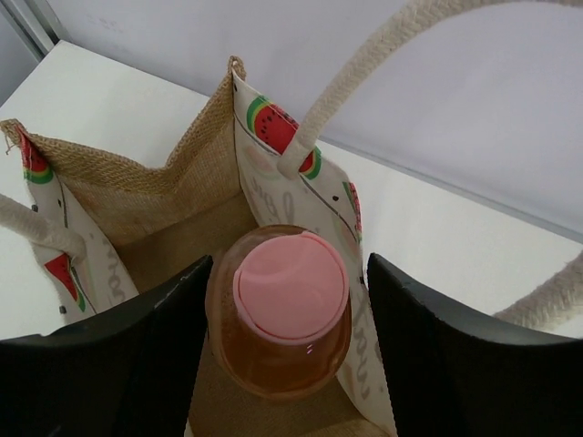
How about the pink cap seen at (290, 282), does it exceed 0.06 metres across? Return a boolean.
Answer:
false
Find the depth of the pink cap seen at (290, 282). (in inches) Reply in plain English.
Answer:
The pink cap seen at (290, 282) appears at a camera distance of 4.1 inches.
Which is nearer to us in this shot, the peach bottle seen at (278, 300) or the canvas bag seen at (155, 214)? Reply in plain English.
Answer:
Of the canvas bag seen at (155, 214) and the peach bottle seen at (278, 300), the one nearer the lens is the peach bottle.
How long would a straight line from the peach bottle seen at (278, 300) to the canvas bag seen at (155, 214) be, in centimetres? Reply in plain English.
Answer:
The straight-line distance between the peach bottle seen at (278, 300) and the canvas bag seen at (155, 214) is 14.5 centimetres.
